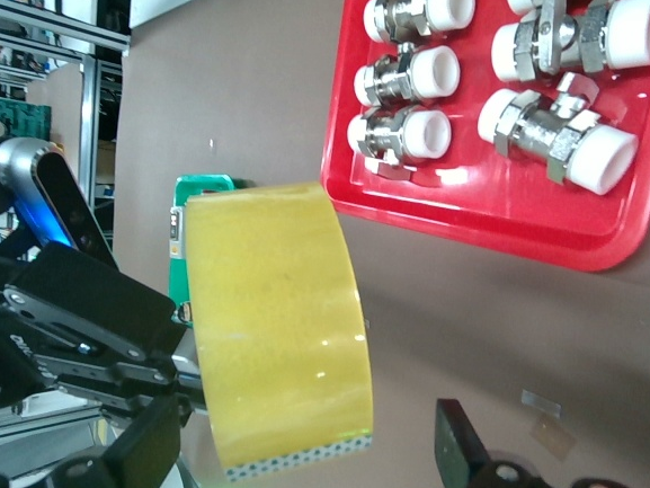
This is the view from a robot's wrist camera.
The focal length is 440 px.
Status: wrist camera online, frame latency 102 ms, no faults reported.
Of pixel column 551, row 423 and pixel column 143, row 466, is the latter farther from the camera? True or false?

False.

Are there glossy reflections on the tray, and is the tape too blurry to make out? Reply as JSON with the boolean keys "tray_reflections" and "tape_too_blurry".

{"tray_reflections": true, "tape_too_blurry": false}

Please tell me the depth of the roll located at column 278, row 338 as seen from the camera. Measure in centimeters. No need to be exact.

17 cm.

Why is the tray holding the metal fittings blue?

The tray holding the metal fittings is red, not blue.

Give the depth of pixel column 641, row 320 relative to the camera. Measure in centimeters. No need to be exact.

28 cm.

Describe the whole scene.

A robot's workspace is seen from above, with a wide yellow roll of tape near the middle and a red tray of metal fittings with white caps at the upper right. Black robot parts are visible at the left and bottom edges, and a green object sits partly behind the tape. Metal framing stands at the upper left, beside a plain brownish-grey surface.

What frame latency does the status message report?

102 ms

